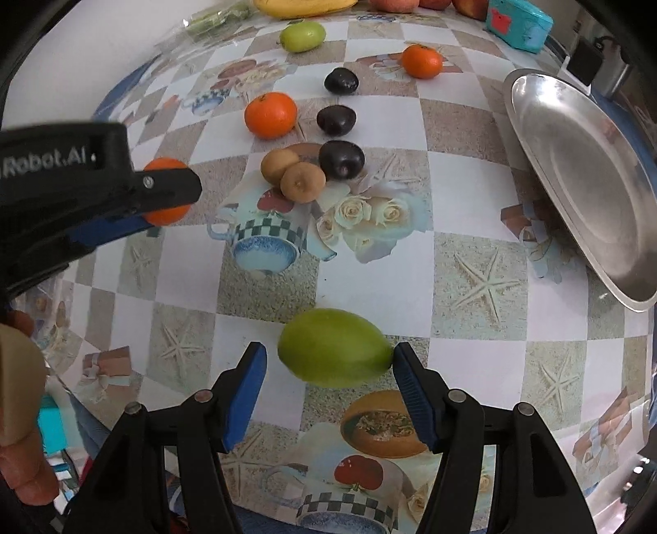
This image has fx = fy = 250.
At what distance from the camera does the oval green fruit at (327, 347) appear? 10.0 cm.
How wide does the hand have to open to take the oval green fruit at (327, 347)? 3.5 cm.
